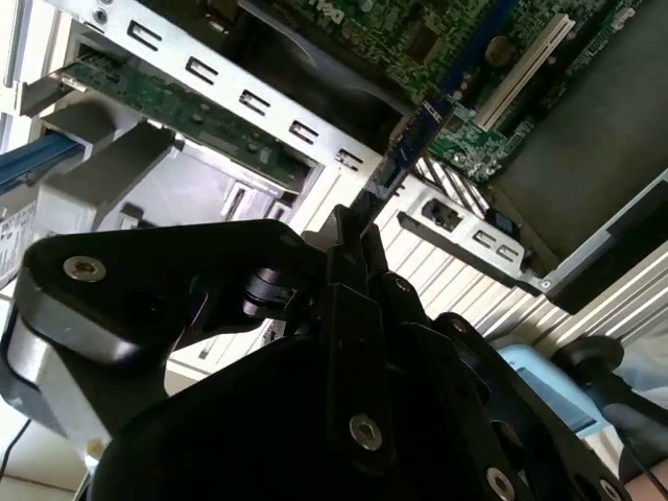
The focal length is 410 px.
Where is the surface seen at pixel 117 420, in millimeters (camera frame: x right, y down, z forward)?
(-33, 26, 62)

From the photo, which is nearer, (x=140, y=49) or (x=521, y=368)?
(x=140, y=49)

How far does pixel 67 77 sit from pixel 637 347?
107.2 centimetres

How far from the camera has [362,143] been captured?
170 mm

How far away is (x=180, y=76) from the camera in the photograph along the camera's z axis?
15.5 centimetres

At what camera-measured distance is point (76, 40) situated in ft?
0.836

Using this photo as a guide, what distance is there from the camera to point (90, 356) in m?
0.067

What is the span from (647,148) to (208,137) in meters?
0.261

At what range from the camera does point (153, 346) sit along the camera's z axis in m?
0.067

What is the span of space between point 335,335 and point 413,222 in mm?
155

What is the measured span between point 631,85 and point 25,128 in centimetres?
44.8

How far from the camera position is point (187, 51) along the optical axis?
150 mm

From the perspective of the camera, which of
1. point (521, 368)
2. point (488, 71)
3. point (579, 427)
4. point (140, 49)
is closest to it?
point (140, 49)

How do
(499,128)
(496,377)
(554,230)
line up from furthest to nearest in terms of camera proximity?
1. (499,128)
2. (554,230)
3. (496,377)

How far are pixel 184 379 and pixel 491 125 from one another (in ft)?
1.432

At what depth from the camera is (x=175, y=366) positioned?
49.1cm

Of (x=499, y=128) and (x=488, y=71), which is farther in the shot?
(x=499, y=128)

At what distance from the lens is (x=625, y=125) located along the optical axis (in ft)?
0.817

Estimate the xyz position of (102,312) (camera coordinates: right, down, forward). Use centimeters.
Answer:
(-3.7, 1.0, 6.6)

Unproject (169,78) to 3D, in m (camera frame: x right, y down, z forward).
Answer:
(-0.122, -0.127, 0.305)

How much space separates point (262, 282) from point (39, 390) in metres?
0.049

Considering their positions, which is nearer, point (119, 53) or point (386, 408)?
point (386, 408)

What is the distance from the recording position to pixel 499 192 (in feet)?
1.088
